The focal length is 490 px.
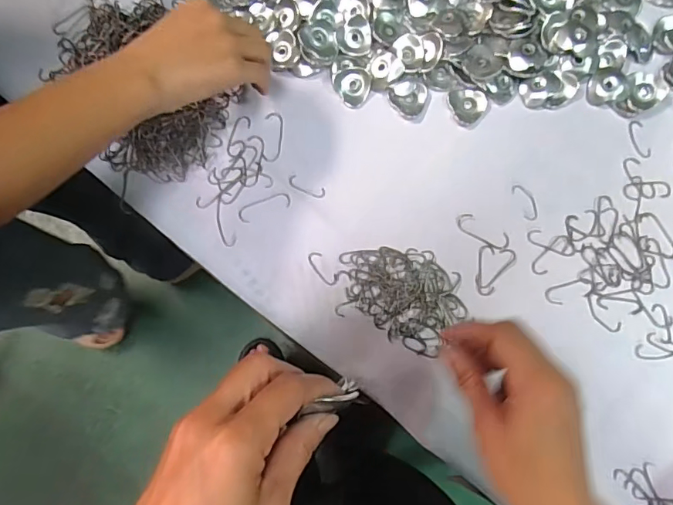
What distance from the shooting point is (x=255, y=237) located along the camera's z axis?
44.0cm

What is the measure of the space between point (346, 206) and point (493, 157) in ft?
0.471

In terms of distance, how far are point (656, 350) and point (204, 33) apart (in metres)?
0.450

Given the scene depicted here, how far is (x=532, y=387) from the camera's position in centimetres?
27.2

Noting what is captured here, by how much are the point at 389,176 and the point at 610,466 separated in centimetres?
31.1

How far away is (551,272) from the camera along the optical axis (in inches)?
17.09

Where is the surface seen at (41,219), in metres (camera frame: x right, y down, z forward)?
(-0.770, -0.086, 1.280)

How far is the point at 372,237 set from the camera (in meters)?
0.441

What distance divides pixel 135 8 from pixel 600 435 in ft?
1.876

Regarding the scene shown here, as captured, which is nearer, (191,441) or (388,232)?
(191,441)

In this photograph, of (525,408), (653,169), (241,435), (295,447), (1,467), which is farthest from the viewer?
(1,467)

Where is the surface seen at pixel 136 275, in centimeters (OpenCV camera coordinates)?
(-46.3, 5.3, 113.9)

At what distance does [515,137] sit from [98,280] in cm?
58.5

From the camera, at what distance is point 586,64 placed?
458 millimetres

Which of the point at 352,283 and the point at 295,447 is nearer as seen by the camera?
the point at 295,447

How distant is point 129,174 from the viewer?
449 millimetres

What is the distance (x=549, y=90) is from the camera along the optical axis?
457 millimetres

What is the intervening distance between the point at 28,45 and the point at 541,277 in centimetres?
53.0

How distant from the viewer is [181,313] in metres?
1.247

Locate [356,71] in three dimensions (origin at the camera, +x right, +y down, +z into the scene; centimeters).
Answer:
(1.9, -16.8, 45.4)

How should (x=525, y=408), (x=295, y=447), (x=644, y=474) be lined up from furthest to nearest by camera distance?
1. (x=644, y=474)
2. (x=525, y=408)
3. (x=295, y=447)

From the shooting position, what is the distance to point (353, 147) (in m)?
0.458

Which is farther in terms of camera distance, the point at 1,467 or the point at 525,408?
the point at 1,467
